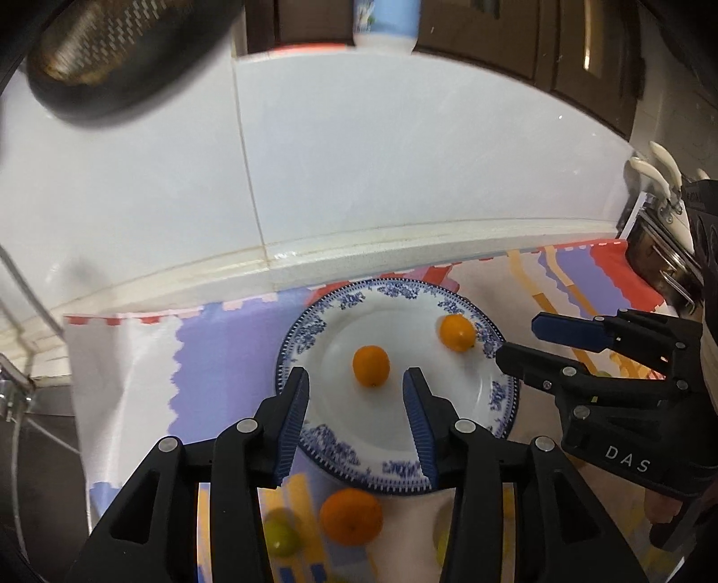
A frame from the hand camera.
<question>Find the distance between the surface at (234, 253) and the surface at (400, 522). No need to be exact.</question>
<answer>around 287 mm</answer>
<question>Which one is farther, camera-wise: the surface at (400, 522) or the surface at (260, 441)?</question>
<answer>the surface at (400, 522)</answer>
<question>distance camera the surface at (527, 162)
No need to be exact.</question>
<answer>around 260 mm</answer>
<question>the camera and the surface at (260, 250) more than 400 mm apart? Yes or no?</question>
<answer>no</answer>
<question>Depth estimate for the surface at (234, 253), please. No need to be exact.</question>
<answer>around 263 mm</answer>
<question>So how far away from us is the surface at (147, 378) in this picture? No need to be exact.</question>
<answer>around 224 mm</answer>
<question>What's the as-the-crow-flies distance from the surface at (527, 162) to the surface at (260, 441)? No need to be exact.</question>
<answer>around 376 mm</answer>
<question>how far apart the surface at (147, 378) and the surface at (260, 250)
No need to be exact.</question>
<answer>around 188 mm</answer>
